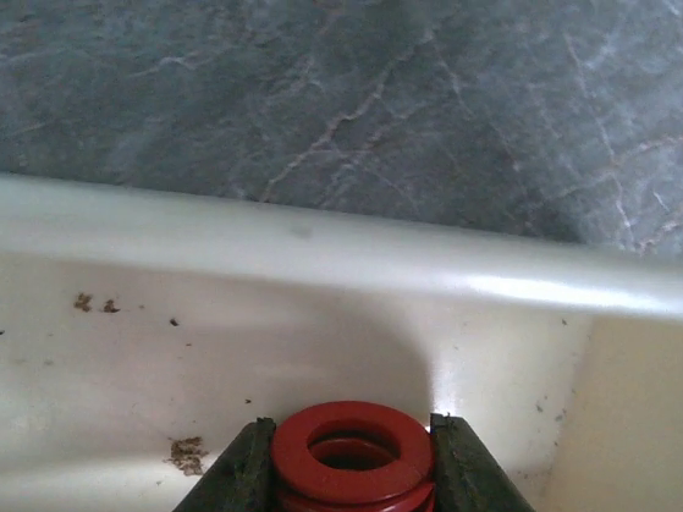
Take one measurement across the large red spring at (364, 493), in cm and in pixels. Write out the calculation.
Actual size ≈ 2.6 cm
Endpoints: (278, 496), (433, 491)
Apparent size = sqrt((433 - 278)^2 + (496 - 491)^2) = 155 px
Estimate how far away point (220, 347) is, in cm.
9.6
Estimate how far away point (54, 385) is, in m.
0.094
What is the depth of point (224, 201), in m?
0.090
